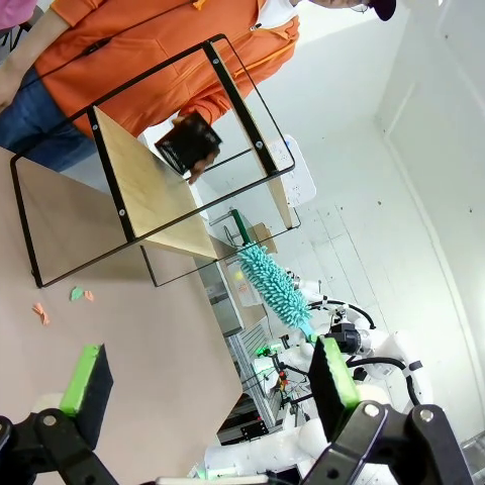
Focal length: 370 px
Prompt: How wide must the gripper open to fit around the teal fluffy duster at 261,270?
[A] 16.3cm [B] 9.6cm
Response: B

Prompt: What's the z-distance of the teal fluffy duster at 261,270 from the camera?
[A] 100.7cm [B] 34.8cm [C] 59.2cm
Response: A

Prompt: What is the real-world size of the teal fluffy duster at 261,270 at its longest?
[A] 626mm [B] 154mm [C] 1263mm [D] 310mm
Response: D

